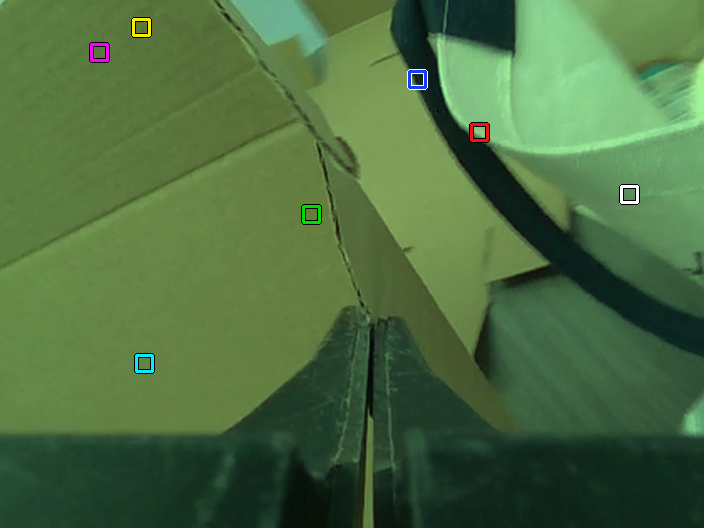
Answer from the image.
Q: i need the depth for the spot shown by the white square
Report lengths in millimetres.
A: Roughly 164 millimetres.
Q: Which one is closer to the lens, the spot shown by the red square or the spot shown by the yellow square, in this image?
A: The spot shown by the yellow square.
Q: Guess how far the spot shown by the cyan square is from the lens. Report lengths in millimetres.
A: Roughly 221 millimetres.
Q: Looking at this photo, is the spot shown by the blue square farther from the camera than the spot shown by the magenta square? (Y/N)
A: Y.
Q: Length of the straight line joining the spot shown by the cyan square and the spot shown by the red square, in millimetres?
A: Roughly 131 millimetres.
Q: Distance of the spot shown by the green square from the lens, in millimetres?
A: Roughly 176 millimetres.
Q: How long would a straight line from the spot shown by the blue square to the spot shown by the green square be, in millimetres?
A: Roughly 84 millimetres.
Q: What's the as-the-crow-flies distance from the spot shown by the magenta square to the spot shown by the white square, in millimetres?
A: Roughly 132 millimetres.
